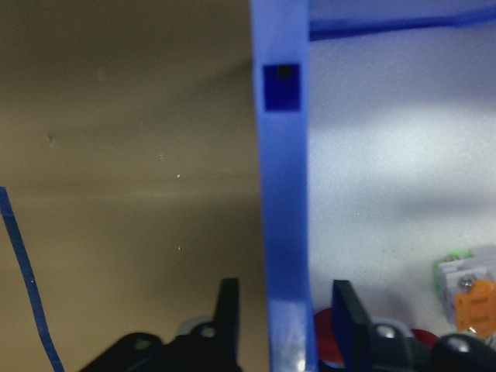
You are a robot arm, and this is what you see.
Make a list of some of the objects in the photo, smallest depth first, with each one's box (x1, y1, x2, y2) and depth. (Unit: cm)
- orange and gray connector: [436, 246, 496, 338], 19.5 cm
- red round object: [314, 308, 344, 364], 20.8 cm

